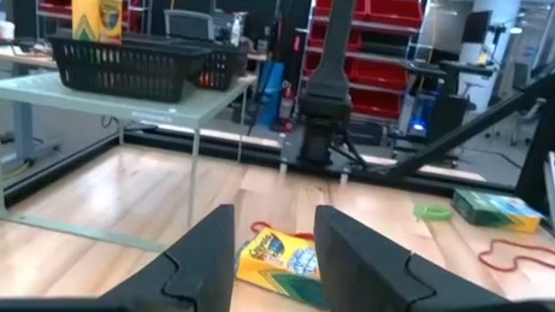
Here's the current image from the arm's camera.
Prompt: If this photo were mirrored side-to-side, on which side of centre would the black basket @ <143, 69> be: right or left?
Response: right

Prompt: Which side of the image has the black basket @ <143, 69> in it, right or left?
Response: left

